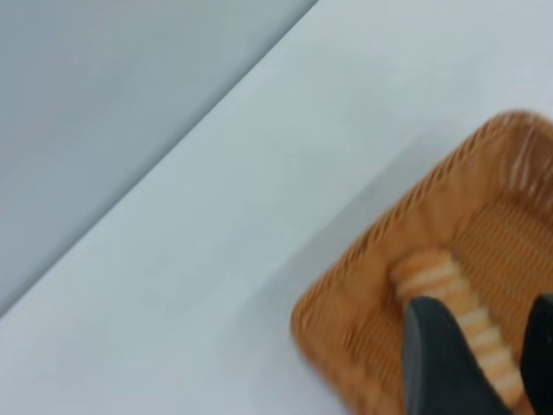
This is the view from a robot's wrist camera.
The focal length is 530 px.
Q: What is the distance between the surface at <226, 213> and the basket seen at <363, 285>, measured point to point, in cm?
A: 18.9 centimetres
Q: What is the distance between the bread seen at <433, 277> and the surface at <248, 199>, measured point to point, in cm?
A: 22.6 centimetres
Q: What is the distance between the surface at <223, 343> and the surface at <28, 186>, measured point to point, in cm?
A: 25.8 centimetres
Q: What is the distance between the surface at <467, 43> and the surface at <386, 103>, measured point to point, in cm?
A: 12.1 centimetres
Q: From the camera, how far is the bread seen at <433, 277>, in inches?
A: 18.0 inches
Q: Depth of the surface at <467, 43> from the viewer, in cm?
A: 62.0 centimetres
